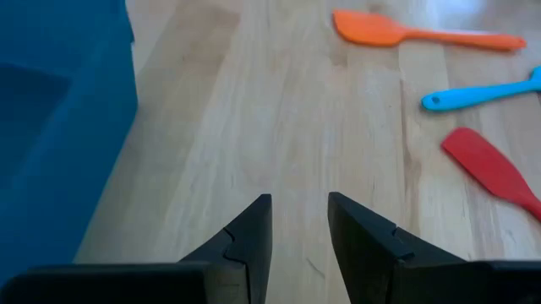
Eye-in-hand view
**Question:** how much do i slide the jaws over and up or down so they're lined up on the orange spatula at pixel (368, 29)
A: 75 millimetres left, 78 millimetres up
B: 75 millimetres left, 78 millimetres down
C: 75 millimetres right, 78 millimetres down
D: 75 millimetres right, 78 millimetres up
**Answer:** D

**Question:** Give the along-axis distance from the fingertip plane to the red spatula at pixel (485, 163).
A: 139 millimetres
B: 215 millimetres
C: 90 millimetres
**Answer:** C

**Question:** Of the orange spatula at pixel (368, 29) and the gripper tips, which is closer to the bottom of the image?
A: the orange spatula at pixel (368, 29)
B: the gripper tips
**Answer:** B

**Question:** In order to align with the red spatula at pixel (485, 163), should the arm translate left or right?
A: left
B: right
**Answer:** B

